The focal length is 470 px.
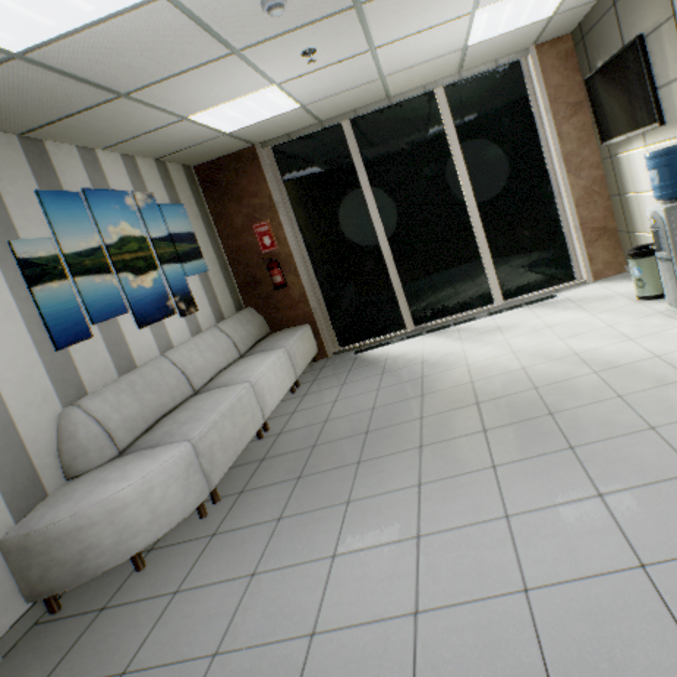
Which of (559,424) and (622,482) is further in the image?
(559,424)

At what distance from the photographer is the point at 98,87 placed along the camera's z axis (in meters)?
3.59

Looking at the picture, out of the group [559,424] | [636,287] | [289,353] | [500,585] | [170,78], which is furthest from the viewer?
[289,353]

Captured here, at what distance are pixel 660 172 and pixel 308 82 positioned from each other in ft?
11.5

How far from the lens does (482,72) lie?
5.96 metres

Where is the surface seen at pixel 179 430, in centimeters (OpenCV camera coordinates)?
(-124, 71, 402)

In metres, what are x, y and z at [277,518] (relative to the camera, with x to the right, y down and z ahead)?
(-0.39, 1.22, 3.43)

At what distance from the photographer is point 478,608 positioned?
210cm

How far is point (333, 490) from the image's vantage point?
3505mm

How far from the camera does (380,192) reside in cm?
667

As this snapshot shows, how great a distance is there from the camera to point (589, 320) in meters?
4.88

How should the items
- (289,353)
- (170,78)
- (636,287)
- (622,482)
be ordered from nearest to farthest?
(622,482), (170,78), (636,287), (289,353)

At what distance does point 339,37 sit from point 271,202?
128 inches

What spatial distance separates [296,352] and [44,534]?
3531 millimetres

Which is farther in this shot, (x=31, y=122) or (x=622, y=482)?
(x=31, y=122)

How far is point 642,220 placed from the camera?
5180 mm

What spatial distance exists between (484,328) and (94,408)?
430 centimetres

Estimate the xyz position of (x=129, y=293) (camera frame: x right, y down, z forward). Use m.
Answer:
(-2.04, -0.47, 4.89)

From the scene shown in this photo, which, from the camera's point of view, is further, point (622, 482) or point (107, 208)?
point (107, 208)

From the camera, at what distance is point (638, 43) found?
3.82 m

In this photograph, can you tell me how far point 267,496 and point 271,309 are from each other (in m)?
3.89

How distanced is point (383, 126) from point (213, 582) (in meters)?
5.76

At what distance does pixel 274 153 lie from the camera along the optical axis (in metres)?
6.80
